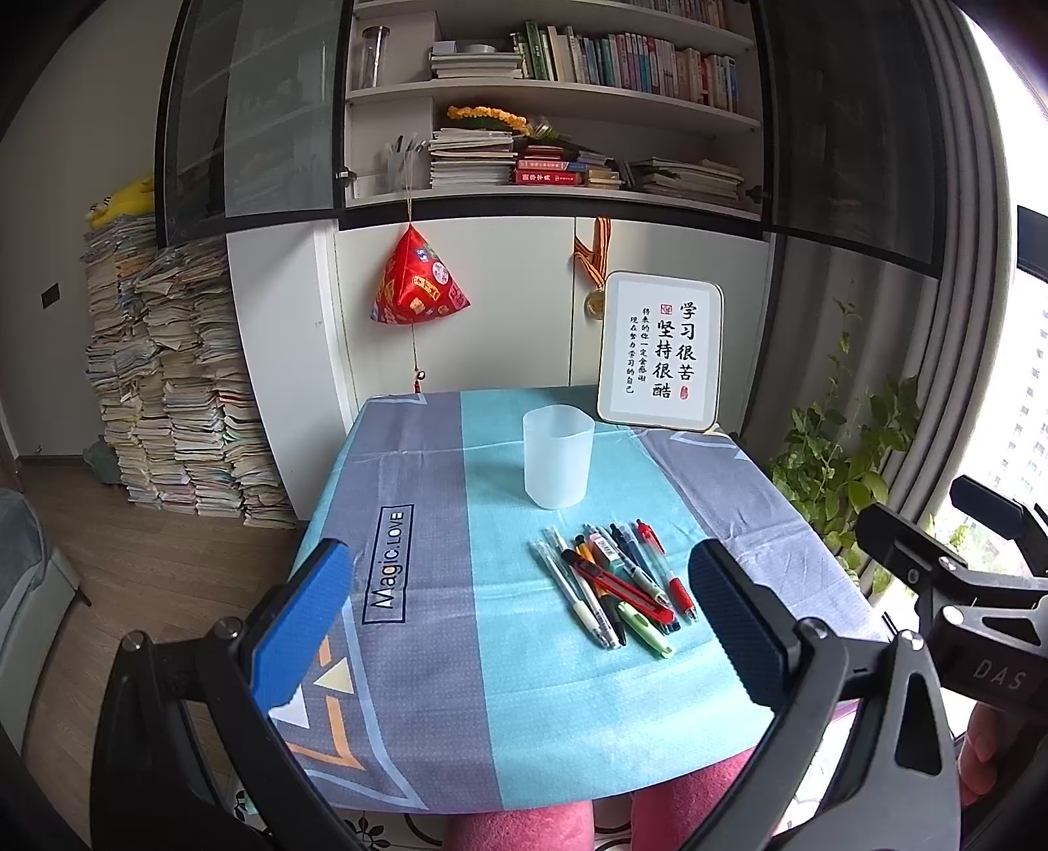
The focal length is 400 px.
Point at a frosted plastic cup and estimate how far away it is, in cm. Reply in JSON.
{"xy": [565, 474], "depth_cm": 42.6}
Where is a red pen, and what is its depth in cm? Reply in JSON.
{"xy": [674, 586], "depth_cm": 33.7}
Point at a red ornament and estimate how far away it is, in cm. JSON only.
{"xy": [420, 290], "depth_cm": 68.8}
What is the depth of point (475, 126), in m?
0.748
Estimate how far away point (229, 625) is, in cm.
6.2
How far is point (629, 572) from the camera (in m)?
0.350
